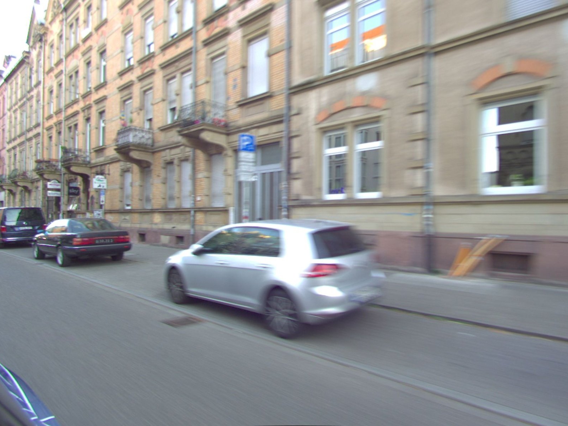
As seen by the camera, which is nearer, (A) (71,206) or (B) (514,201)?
(B) (514,201)

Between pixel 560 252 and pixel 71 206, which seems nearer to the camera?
pixel 560 252

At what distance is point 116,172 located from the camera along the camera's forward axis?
19.9 meters

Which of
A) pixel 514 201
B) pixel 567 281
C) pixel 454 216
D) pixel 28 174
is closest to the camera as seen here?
pixel 567 281

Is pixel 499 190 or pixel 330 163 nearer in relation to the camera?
pixel 499 190

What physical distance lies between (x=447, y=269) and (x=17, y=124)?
43026mm

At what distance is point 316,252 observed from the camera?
4.43 metres

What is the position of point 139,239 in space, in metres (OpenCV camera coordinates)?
(-7.03, 1.25, 17.67)

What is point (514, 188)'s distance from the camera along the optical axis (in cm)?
698

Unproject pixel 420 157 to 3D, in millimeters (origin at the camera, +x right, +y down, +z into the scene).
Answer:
(3147, -1242, 8021)

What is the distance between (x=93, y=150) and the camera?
21672 mm

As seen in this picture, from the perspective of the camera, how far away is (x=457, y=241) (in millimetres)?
7502

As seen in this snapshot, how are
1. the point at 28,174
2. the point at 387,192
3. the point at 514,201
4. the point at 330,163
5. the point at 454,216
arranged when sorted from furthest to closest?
the point at 28,174 → the point at 330,163 → the point at 387,192 → the point at 454,216 → the point at 514,201

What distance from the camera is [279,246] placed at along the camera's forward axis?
4.62m

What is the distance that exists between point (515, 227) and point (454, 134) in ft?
7.43

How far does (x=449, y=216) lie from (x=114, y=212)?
57.8 ft

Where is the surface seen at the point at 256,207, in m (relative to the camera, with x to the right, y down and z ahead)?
(-0.94, -0.20, 12.26)

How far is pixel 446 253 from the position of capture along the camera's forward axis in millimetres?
7640

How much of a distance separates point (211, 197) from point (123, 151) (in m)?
5.55

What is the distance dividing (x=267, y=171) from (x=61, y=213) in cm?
2038

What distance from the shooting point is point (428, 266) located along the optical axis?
7736 mm

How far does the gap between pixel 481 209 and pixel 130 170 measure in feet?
54.2

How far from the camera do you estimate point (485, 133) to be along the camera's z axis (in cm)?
739
